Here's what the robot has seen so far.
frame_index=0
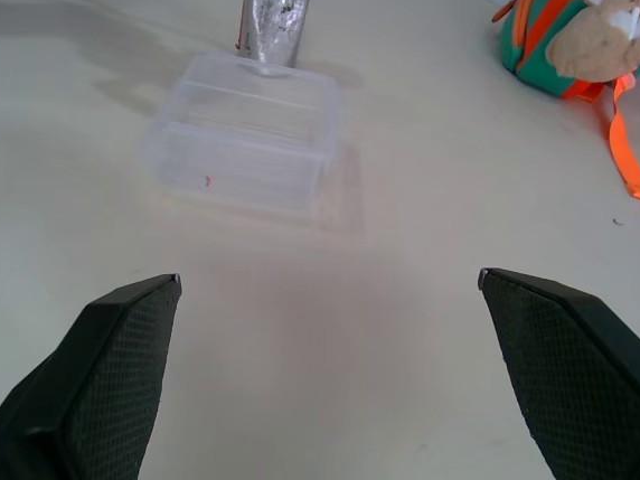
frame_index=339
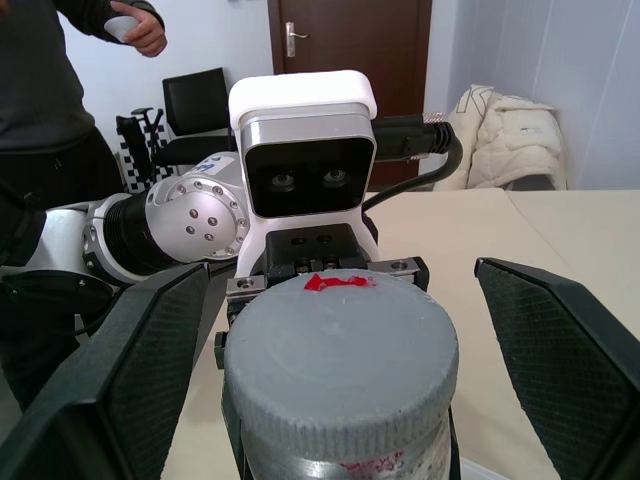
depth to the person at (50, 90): 87 cm
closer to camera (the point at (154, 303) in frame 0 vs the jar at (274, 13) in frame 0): The point at (154, 303) in frame 0
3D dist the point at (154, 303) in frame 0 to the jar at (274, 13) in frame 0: 33 cm
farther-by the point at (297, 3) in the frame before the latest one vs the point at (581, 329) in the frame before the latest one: 28 cm
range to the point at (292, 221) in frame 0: 27 cm
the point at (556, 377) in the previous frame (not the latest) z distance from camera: 8 cm
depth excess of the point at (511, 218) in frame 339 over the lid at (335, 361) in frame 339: 50 cm
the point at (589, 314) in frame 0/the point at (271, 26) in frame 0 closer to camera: The point at (589, 314) in frame 0
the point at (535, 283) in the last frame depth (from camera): 8 cm
